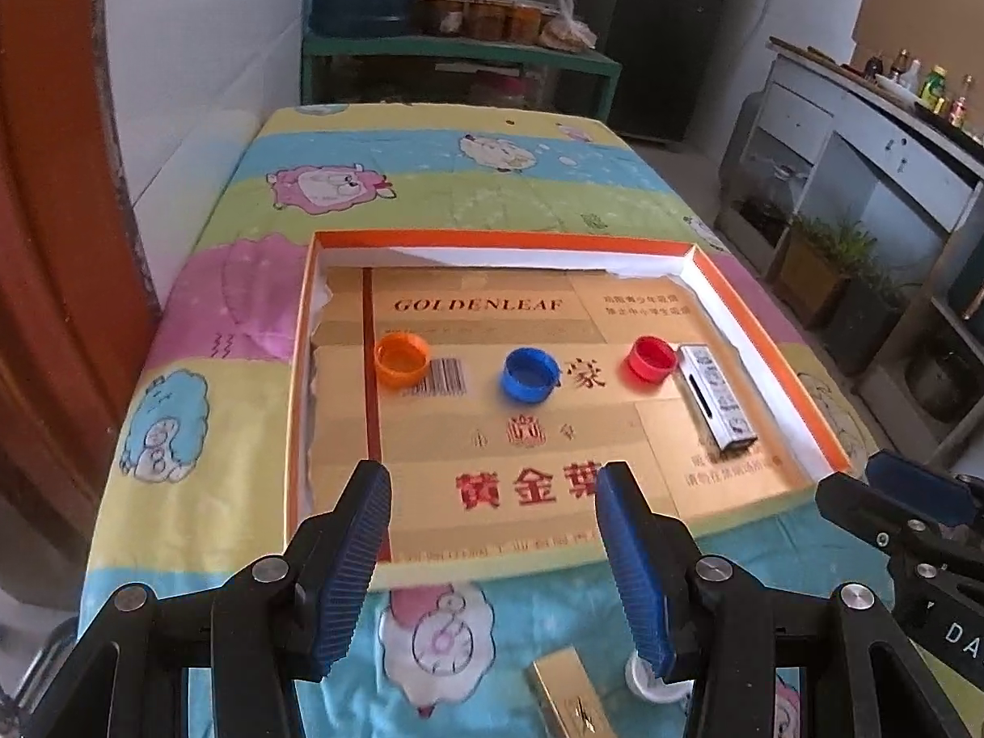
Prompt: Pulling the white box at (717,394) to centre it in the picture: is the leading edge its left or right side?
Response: left

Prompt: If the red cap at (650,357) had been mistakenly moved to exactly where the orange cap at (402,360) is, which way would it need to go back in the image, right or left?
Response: right

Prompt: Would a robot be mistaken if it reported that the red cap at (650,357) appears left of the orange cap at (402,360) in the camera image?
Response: yes

